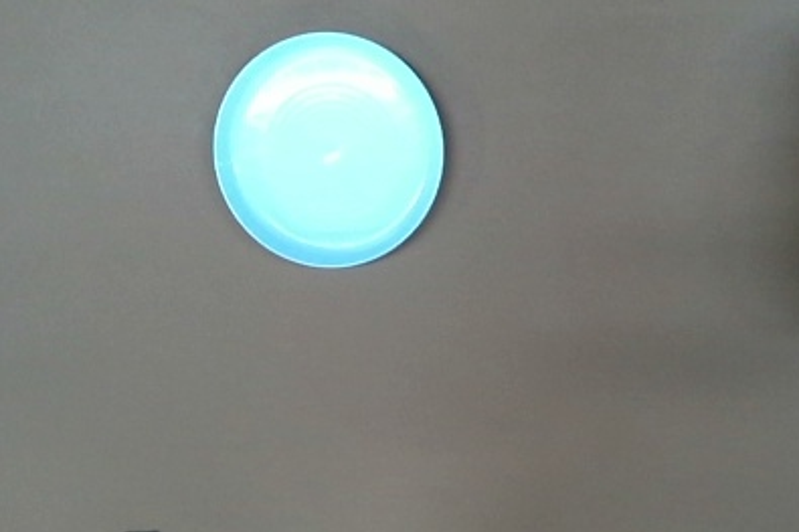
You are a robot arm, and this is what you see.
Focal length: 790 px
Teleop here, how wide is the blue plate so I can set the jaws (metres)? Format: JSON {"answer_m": 0.183}
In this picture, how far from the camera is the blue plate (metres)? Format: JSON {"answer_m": 0.635}
